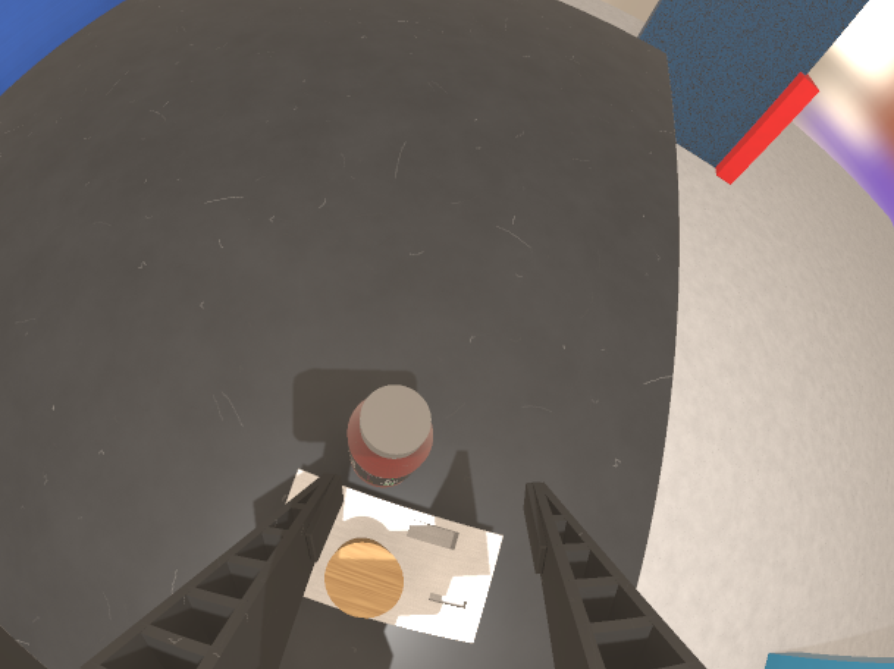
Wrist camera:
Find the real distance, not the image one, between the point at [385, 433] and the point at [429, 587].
10.9cm
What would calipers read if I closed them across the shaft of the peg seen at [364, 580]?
3.4cm
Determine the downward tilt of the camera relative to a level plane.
63 deg
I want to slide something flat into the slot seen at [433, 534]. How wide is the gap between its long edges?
1.1cm
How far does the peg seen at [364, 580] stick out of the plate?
5.7cm
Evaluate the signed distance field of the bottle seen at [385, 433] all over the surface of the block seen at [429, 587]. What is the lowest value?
0.8cm
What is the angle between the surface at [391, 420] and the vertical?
90 deg
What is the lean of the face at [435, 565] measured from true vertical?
90 deg
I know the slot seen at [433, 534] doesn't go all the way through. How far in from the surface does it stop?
1.3cm
